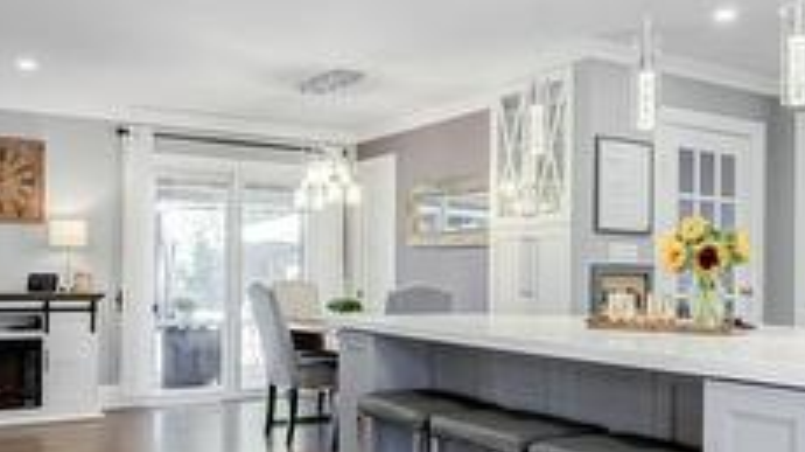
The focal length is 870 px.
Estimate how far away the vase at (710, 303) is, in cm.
291.0
